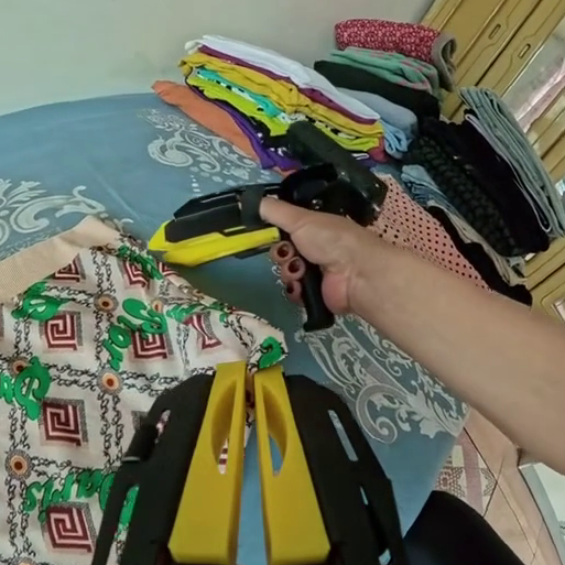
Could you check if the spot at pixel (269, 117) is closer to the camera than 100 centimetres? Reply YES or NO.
YES

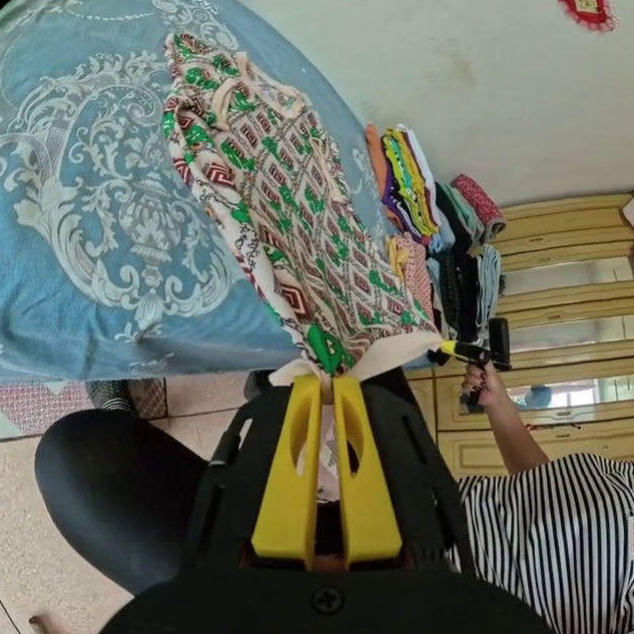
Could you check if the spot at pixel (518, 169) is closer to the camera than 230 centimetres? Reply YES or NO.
YES

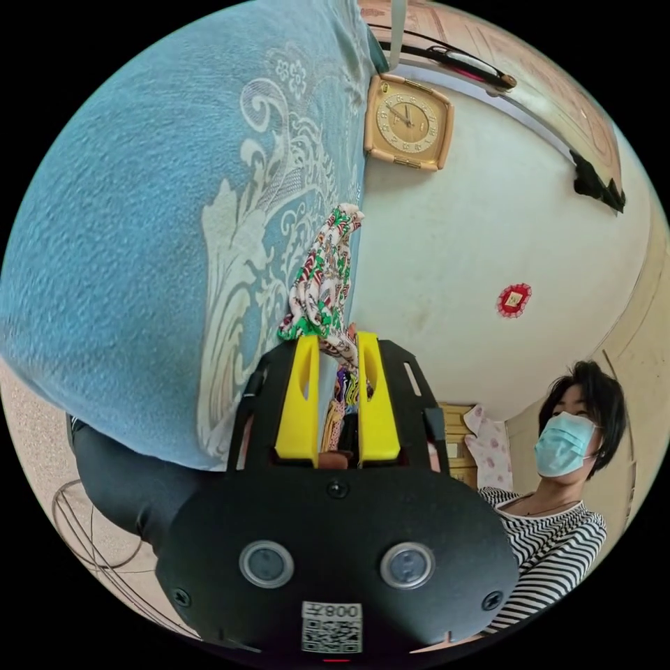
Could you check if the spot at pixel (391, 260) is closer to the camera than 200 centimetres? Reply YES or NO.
YES

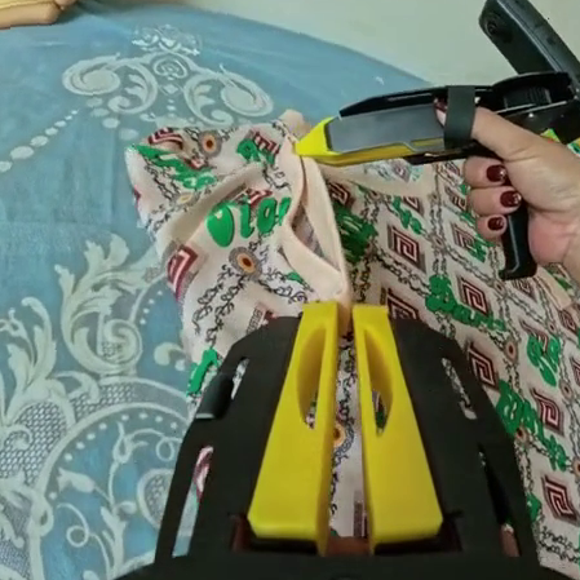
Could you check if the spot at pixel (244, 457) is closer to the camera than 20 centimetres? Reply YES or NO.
YES

